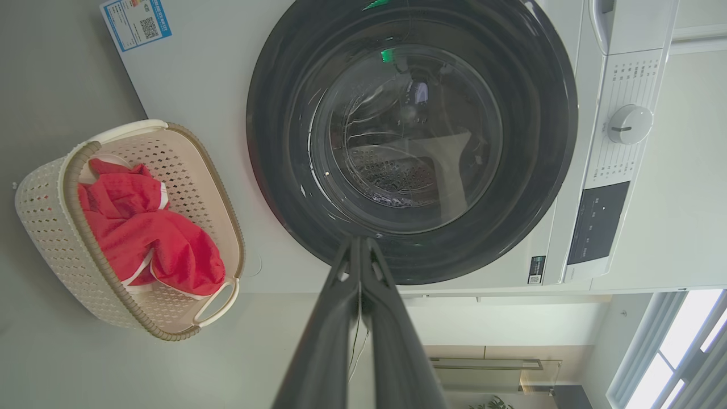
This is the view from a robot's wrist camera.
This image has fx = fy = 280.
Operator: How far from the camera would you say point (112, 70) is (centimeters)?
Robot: 39.7cm
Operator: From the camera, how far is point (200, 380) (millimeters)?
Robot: 590mm
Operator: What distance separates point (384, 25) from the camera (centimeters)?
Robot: 35.3cm
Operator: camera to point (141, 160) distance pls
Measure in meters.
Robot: 0.394m
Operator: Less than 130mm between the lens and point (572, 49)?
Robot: no
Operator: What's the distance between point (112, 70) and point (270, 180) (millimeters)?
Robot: 293mm
